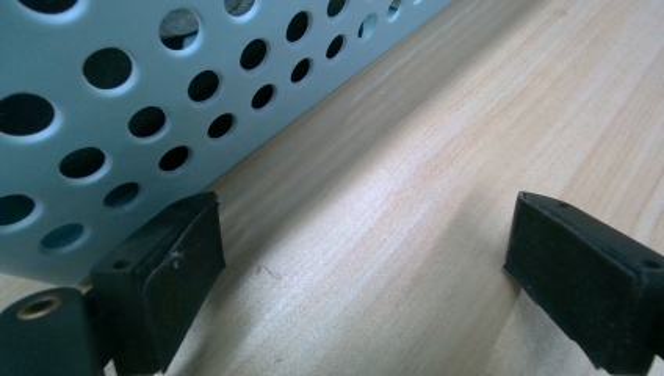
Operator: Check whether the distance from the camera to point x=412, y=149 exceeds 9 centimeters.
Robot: Yes
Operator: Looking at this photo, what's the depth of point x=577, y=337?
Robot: Approximately 6.9 centimeters.
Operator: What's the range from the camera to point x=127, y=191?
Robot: The camera is 8.6 centimeters from point x=127, y=191.
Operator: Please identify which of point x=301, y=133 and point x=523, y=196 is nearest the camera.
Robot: Closer: point x=523, y=196
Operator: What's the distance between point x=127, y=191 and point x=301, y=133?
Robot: Somewhere around 5.8 centimeters.
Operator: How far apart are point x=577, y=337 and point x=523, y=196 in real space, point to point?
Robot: approx 3.2 centimeters
